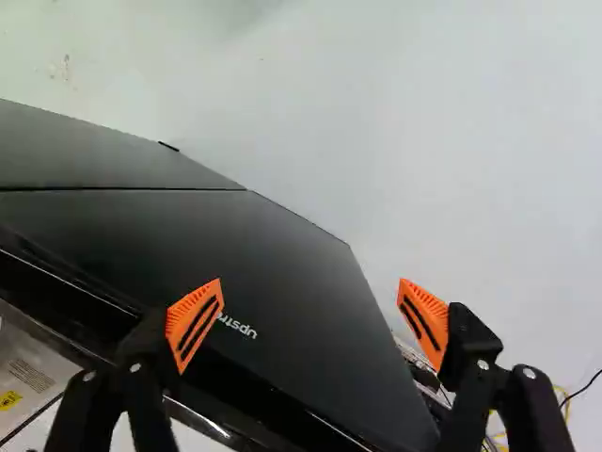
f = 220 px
> What is the depth value of the surface at (308,114)?
roughly 847 mm
> The surface at (529,258) or the surface at (442,15): which one is nearer the camera?
the surface at (442,15)
> Estimate how far the surface at (308,114) lies from the surface at (98,201) in the physical scene.
roughly 761 mm
> I'm trying to figure out if the surface at (98,201) or the surface at (353,193) is closer to the camera. Which?
the surface at (98,201)
> Please verify whether the lens is less than 400 mm from the surface at (421,98).
no
> What's the as-the-crow-flies distance from the surface at (442,15) to the surface at (353,193)?
roughly 683 mm
> Work out how far the surface at (394,14) is from the camera's viewpoint.
roughly 768 mm
> Estimate the real-world distance between the surface at (529,258) and the surface at (394,14).
roughly 1051 mm
